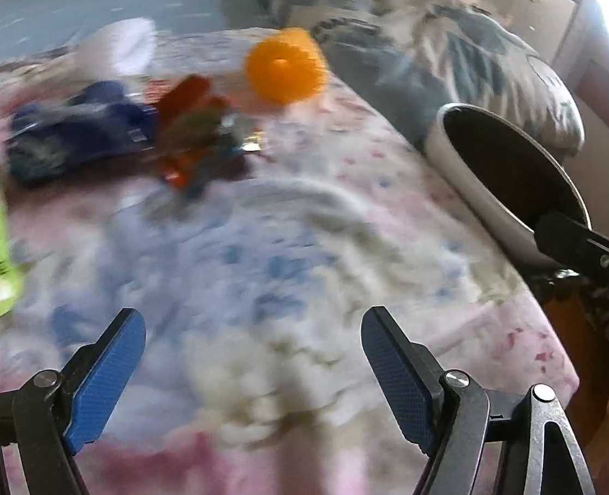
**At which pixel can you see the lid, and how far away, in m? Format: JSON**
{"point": null, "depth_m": null}

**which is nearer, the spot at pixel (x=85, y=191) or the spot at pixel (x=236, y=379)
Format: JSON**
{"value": "spot at pixel (x=236, y=379)"}

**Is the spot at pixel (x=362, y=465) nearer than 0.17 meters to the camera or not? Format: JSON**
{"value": true}

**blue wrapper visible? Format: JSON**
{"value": true}

